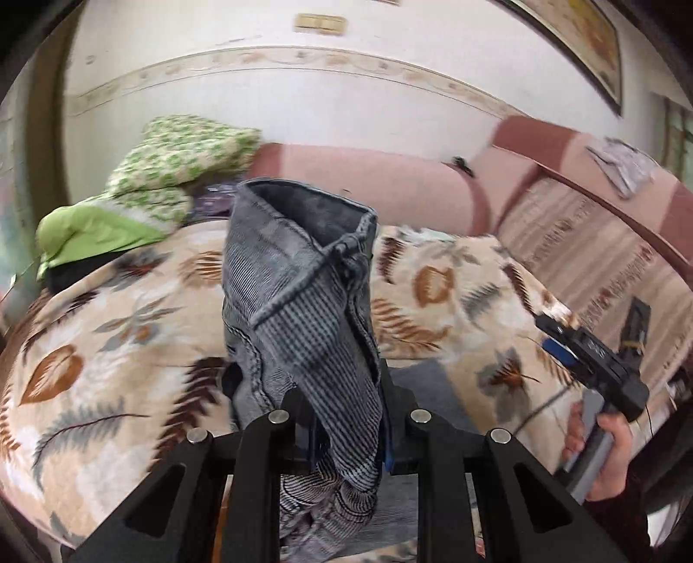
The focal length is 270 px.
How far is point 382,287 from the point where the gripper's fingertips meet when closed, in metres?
0.394

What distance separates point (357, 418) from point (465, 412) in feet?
0.843

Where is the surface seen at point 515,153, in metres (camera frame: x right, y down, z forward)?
(0.690, -0.588, 0.800)

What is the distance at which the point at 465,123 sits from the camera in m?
0.869

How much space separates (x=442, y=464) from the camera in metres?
0.057

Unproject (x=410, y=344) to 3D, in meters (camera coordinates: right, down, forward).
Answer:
(0.099, 0.072, 0.395)

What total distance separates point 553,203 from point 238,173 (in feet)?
3.267

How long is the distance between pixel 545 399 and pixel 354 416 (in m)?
0.417

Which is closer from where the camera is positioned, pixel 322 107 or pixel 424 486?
pixel 424 486

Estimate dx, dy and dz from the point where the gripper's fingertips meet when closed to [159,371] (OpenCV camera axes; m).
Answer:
(-0.243, 0.062, 0.146)

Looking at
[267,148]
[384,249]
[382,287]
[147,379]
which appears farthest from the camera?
[267,148]

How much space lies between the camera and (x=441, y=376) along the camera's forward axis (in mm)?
299

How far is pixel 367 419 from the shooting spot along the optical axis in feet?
0.258

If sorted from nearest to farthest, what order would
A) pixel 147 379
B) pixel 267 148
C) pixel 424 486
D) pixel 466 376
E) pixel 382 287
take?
pixel 424 486 → pixel 147 379 → pixel 466 376 → pixel 382 287 → pixel 267 148

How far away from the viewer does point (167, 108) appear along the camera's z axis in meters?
0.609

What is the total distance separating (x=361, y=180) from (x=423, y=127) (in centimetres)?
46.5

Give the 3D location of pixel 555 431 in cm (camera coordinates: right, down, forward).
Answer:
(31.5, 20.0, 26.6)

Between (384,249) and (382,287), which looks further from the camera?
(384,249)

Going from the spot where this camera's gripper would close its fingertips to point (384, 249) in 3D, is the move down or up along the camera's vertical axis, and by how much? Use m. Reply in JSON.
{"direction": "up", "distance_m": 0.152}

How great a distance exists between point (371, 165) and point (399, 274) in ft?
1.246

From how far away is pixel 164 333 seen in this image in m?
0.330

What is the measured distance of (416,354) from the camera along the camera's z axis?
0.376 meters

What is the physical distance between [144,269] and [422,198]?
0.774 m

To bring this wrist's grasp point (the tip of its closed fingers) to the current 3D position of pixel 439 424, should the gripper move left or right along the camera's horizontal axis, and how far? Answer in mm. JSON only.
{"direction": "right", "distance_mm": 30}

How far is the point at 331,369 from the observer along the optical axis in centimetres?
7.5

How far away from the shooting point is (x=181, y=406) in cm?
25.1
